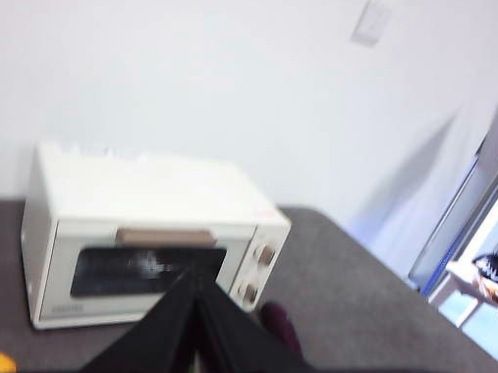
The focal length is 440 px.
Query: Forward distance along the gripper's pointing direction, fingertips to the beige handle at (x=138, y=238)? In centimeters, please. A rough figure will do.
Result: Roughly 40 centimeters ahead of the tips.
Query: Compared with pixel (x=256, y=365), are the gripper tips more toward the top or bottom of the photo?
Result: The gripper tips are nearer the top of the photo than pixel (x=256, y=365).
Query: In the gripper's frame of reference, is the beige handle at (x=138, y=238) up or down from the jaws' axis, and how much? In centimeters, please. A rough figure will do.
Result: The up/down offset of the beige handle at (x=138, y=238) from the tool axis, in the end effector's frame, is 18 centimeters down.
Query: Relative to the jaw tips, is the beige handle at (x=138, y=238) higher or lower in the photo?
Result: In the photo, the beige handle at (x=138, y=238) appears higher than the jaw tips.
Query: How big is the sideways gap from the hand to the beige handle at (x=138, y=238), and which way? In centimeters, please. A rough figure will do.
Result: For the beige handle at (x=138, y=238): 7 centimeters to the left.
